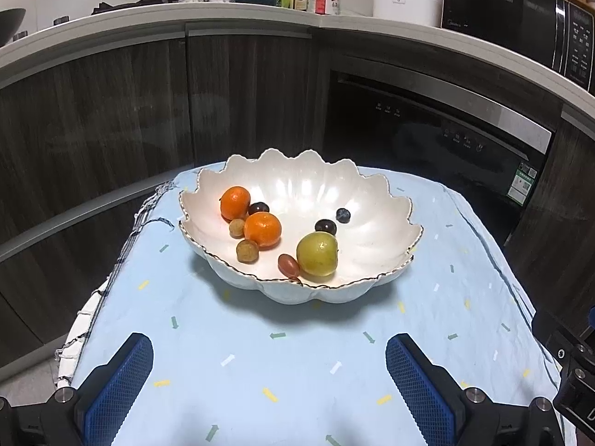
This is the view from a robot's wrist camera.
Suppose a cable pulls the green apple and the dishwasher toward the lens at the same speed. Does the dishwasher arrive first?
no
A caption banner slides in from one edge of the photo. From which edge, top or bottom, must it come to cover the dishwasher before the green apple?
top
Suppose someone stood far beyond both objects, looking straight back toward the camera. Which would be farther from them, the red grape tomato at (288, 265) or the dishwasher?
the red grape tomato
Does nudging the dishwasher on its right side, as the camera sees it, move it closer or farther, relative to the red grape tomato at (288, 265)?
closer
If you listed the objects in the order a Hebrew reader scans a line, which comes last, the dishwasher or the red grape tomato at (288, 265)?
the red grape tomato
